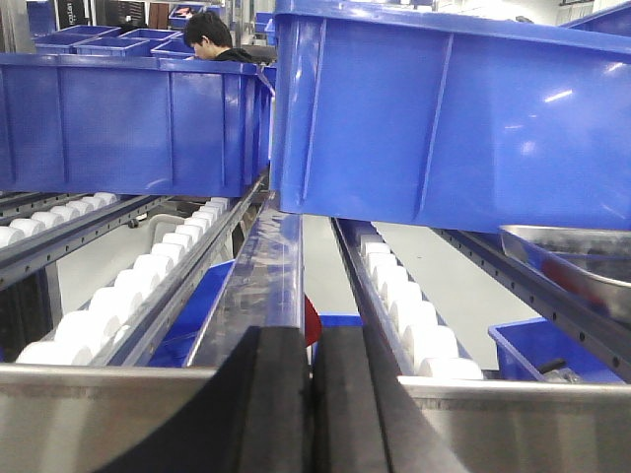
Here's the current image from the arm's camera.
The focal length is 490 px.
Relative to pixel (444, 367), pixel (382, 137) is further back by 186mm.
The straight-line distance between pixel (444, 367) and pixel (505, 192) is 249mm.
Going straight from pixel (343, 44) to pixel (382, 137) covers 83mm.
In camera coordinates, pixel (343, 44) has a depth of 391mm.
Pixel (416, 136) appears at a camera distance of 419mm.
Looking at pixel (560, 131) and pixel (590, 422), what sits nearer the lens is pixel (590, 422).
As the crow flies, pixel (416, 136) to pixel (560, 131) is 125mm.
